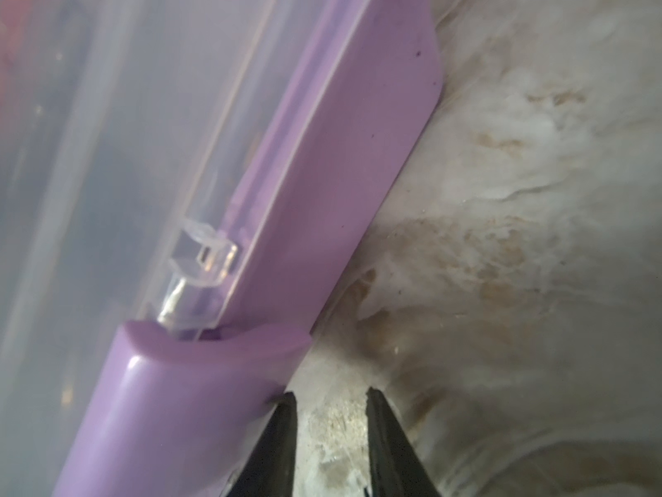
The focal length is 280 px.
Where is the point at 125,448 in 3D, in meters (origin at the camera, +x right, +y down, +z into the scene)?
(-0.041, 0.037, 0.055)

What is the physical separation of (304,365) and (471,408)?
73mm

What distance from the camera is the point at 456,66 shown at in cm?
11.2

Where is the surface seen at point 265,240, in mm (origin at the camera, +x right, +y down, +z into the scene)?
(-15, -2, 66)

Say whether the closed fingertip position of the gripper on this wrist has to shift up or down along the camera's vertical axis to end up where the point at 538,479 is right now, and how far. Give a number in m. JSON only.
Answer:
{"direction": "down", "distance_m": 0.018}

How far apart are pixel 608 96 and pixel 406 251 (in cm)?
7.9

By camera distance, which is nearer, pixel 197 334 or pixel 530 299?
pixel 197 334

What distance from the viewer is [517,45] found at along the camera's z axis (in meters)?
0.102

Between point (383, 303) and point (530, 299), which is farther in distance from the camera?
point (383, 303)

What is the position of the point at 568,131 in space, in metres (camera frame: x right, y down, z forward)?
(0.079, -0.036, 0.092)

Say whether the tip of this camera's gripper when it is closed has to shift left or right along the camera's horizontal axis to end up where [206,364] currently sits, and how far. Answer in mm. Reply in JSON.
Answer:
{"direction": "left", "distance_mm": 27}

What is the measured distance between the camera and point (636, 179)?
83 millimetres

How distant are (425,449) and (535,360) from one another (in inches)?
1.96

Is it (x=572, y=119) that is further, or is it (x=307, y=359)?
(x=307, y=359)

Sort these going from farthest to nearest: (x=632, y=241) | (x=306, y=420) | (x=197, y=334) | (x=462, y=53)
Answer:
(x=306, y=420), (x=462, y=53), (x=632, y=241), (x=197, y=334)

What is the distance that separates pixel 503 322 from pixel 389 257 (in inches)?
1.82

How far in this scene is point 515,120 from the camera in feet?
0.329

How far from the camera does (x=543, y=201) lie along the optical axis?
0.309 feet

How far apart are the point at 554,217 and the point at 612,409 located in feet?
0.181

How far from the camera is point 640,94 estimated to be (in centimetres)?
8.4

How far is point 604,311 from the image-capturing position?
8.4cm

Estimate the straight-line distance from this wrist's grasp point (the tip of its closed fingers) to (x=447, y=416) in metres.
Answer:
0.043

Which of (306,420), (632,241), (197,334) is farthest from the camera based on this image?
(306,420)

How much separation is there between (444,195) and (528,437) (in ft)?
0.267

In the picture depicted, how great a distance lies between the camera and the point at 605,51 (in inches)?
3.52

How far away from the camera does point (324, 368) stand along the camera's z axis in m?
0.129

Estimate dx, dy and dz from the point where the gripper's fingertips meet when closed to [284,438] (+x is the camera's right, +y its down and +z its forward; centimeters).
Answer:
(-1.3, -0.3, -2.2)
